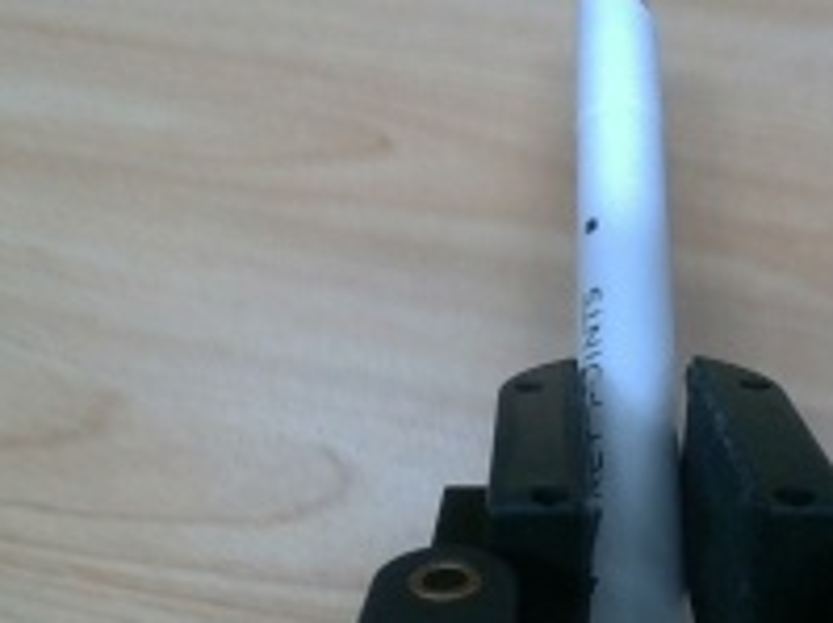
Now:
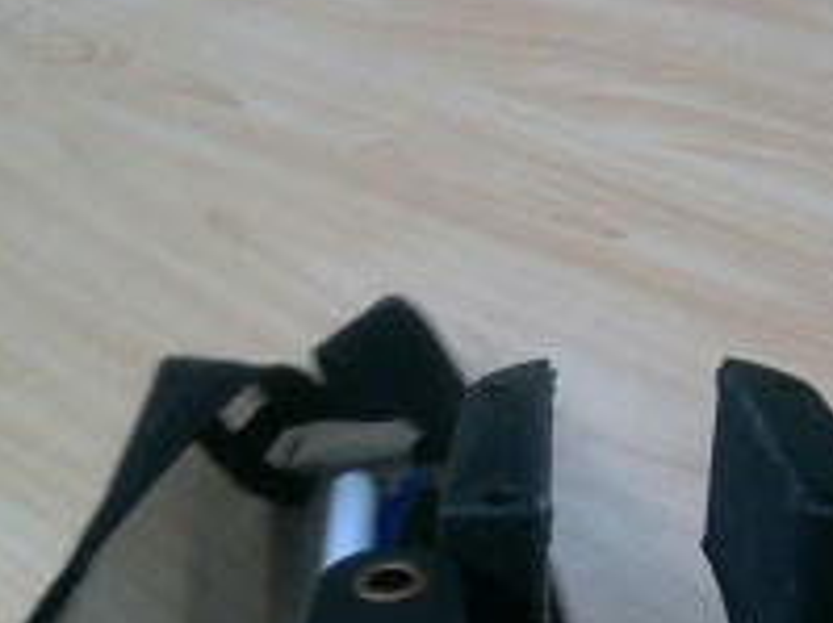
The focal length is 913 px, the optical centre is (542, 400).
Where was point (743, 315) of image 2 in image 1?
[124, 168]
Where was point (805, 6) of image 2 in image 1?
out of view
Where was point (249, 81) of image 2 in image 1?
out of view
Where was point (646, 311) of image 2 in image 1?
out of view
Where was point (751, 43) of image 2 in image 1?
out of view
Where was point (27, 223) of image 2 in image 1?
out of view
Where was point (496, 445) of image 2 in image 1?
on the gripper
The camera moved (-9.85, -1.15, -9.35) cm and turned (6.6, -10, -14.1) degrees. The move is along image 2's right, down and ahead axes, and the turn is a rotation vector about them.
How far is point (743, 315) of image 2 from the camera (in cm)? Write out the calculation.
Same point in image 1: (124, 168)
Lens distortion: small
Without the rotation = (124, 168) rotated by (-6.6, 10, 14.1) degrees = (361, 218)
Parallax in x = 361 - 743 = -382 px
Pixels from centre = 361 - 542 = -181 px
Depth = (focal length * move right - pixels from centre * move ahead) / parallax = (913 * (-9.85) - (-181) * (-9.35)) / (-382) = (-8993.05 - 1692.35) / (-382) = -10685.4 / (-382) = 28.0 cm
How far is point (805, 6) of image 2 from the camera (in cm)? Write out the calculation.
Same point in image 1: out of view, so can't triangulate
Depth ~ 36.5 cm
